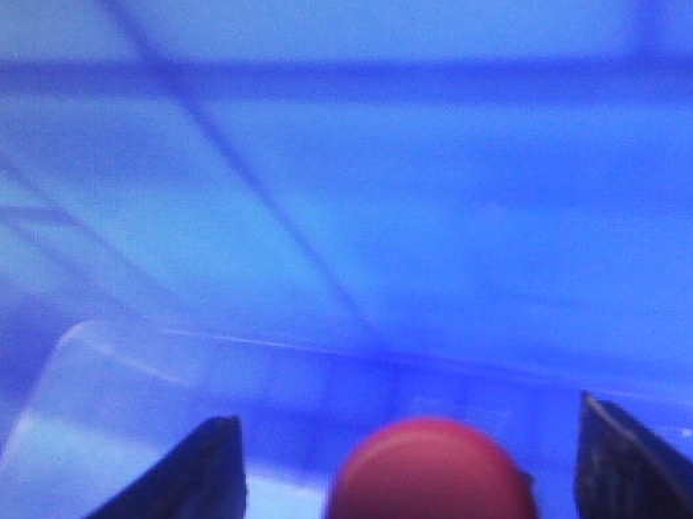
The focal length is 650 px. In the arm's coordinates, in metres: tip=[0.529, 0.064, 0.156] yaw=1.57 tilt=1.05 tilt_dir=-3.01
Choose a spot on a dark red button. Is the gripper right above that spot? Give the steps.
Dark red button: pixel (430, 517)
Where the gripper would land: (409, 456)
Gap right in the picture ≈ 0.003 m
Gap up in the picture ≈ -0.011 m
Picture right, in the arm's axes = (cos(yaw), sin(yaw)) = (cos(1.57), sin(1.57)) = (0.001, 1.000)
Picture up, in the arm's axes = (-sin(yaw), cos(yaw)) = (-1.000, 0.001)
Move = gap right * picture right + gap up * picture up = 0.003 * (0.001, 1.000) + (-0.011) * (-1.000, 0.001) = (0.011, 0.003) m
Goal = tip + move = (0.529, 0.064) + (0.011, 0.003) = (0.540, 0.067) m
Length of the move = sqrt(0.011^2 + 0.003^2) = 0.011 m
Lined up (within 0.02 m)? 0.011 < 0.02, so yes
